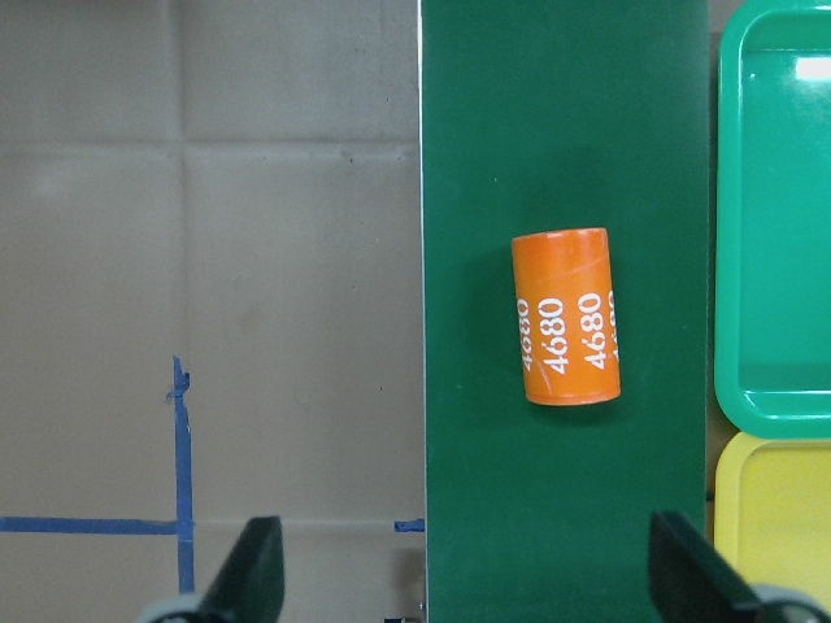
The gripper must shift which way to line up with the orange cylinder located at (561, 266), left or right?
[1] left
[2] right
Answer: 2
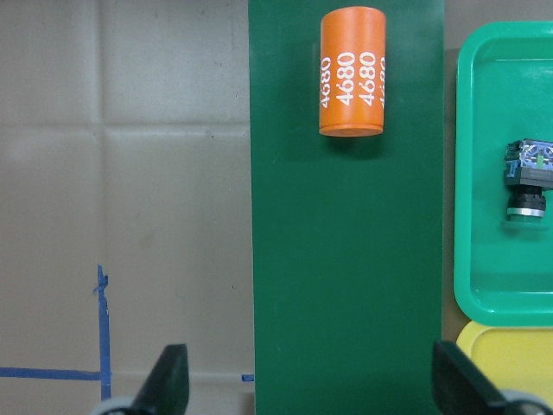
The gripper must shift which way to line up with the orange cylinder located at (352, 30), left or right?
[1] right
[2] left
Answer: 1
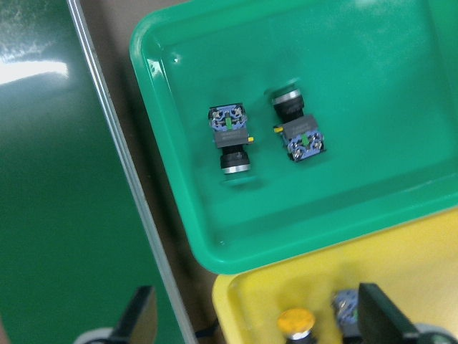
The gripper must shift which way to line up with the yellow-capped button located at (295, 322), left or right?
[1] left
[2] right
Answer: 2
